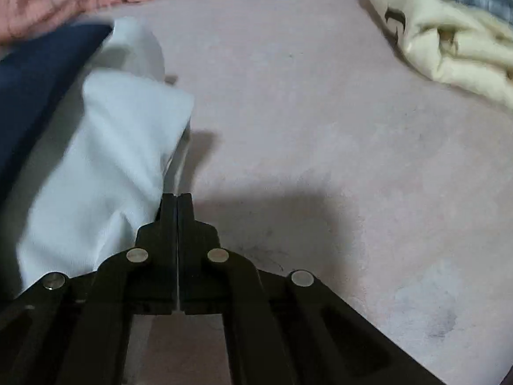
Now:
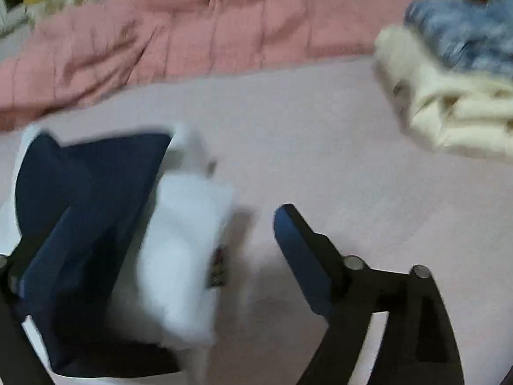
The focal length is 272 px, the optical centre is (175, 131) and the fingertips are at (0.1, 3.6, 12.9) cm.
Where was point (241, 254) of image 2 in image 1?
[205, 182]
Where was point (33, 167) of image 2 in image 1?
out of view
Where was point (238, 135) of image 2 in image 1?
[205, 52]
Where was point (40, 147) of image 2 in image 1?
out of view
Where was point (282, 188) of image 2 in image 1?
[257, 107]
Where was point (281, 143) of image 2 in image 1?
[255, 61]
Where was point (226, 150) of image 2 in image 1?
[191, 69]
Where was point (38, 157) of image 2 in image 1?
out of view
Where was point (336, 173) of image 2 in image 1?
[322, 94]
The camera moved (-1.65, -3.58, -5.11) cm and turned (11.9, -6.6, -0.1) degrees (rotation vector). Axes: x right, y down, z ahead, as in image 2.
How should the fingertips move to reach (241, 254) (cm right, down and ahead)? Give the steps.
Match in image 1: (205, 182)
Lens distortion: too large to triangulate
Depth by eye ~ 20.8 cm
Right of the camera ~ 5.6 cm
Down from the camera ~ 10.4 cm
Offset = (right, down, depth) - fingertips = (5.6, 10.4, 20.8) - (0.1, 3.6, 12.9) = (5.5, 6.8, 7.9) cm
Between the fingers? no
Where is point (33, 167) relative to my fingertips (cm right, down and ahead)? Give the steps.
Match in image 1: out of view, so can't triangulate
Depth by eye ~ 21.3 cm
Right of the camera ~ -12.5 cm
Down from the camera ~ 3.2 cm
Offset = (right, down, depth) - fingertips = (-12.5, 3.2, 21.3) - (0.1, 3.6, 12.9) = (-12.6, -0.4, 8.4) cm
Between the fingers? no
